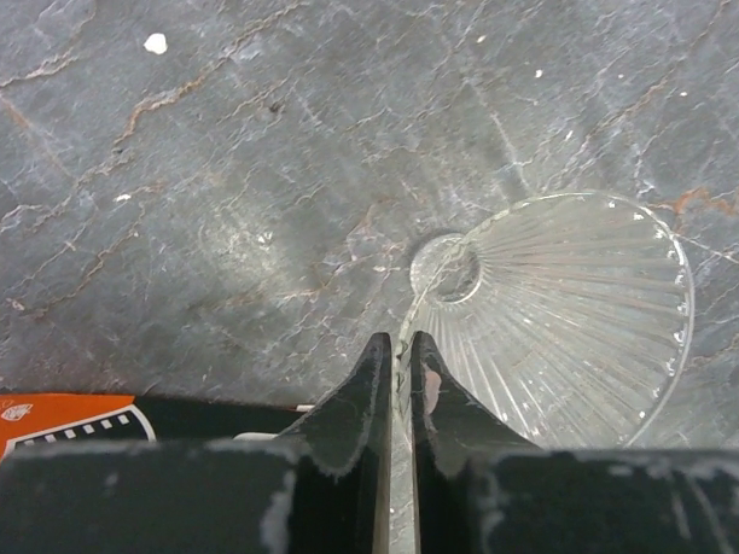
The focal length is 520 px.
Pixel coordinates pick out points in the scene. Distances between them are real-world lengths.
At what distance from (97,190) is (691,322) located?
0.857 feet

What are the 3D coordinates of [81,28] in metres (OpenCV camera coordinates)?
(-0.094, -0.081, 0.177)

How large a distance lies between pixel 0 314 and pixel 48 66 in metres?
0.094

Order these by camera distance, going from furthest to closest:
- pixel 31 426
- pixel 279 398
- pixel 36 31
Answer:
pixel 279 398 → pixel 31 426 → pixel 36 31

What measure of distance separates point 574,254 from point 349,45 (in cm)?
12.5

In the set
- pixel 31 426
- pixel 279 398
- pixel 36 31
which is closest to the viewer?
pixel 36 31

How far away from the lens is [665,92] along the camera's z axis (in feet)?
0.655

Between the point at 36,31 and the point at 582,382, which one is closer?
the point at 36,31

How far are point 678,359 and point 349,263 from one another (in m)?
0.169

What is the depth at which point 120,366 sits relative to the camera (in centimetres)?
21.9

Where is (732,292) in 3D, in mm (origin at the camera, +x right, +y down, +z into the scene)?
(173, 8, 235)

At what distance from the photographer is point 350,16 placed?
182mm

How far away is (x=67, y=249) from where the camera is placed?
0.660ft

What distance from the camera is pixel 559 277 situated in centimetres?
22.4

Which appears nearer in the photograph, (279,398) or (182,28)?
(182,28)

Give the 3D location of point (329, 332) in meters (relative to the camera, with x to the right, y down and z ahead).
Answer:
(-0.017, 0.023, 0.222)

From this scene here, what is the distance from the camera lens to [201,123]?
0.623 ft

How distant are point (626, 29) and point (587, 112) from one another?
0.033m

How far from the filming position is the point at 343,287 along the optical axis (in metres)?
0.216

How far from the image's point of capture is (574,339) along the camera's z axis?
235 mm

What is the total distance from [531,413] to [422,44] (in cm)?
17.1

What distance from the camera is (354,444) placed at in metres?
0.074
